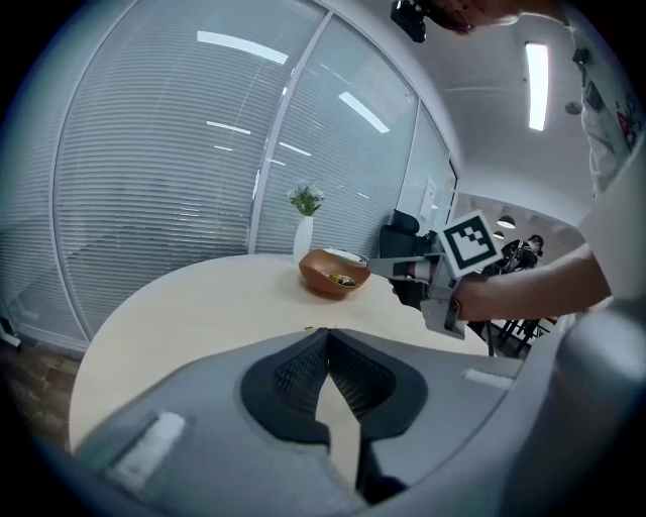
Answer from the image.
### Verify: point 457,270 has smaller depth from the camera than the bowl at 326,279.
Yes

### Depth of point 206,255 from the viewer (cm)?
58.5 centimeters

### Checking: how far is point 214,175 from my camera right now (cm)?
50.0 centimeters

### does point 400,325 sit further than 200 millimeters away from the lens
Yes

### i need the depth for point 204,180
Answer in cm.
48.4 centimeters

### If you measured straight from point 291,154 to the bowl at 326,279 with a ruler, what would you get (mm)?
618 millimeters

